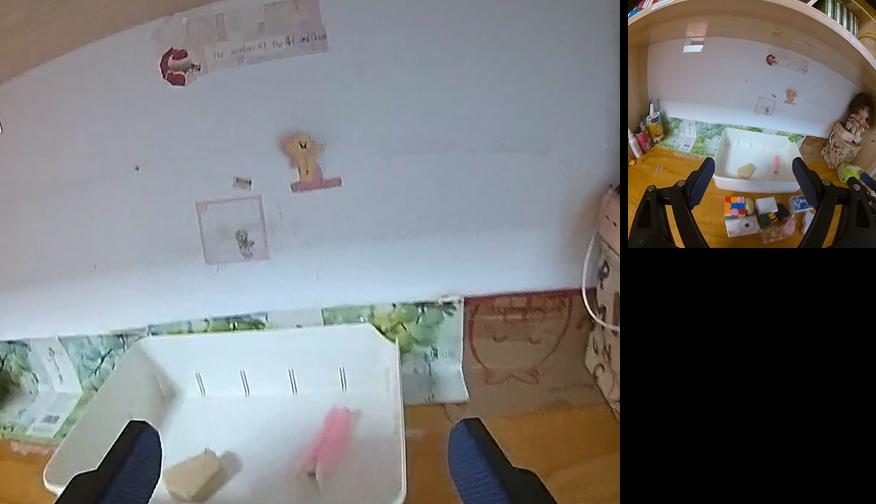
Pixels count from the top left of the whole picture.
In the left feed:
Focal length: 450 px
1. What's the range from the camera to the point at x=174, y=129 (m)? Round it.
0.44 meters
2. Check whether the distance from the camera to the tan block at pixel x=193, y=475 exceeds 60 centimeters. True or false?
false
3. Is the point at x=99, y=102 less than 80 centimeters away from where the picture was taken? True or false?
true
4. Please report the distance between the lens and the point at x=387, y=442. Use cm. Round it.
42 centimeters
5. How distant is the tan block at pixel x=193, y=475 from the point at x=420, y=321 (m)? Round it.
0.28 meters
